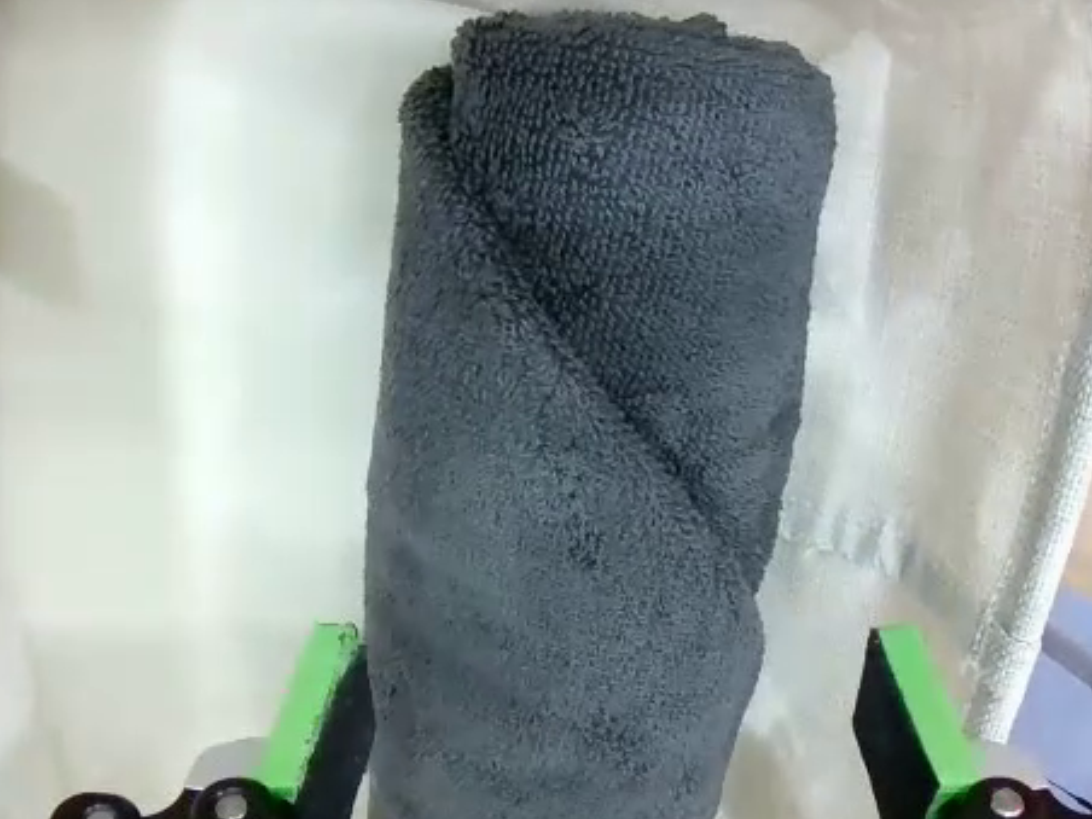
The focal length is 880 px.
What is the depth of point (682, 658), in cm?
17.1
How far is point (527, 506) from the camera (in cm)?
15.4
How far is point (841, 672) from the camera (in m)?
0.21
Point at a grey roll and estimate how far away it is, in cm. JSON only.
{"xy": [581, 443], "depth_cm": 14.9}
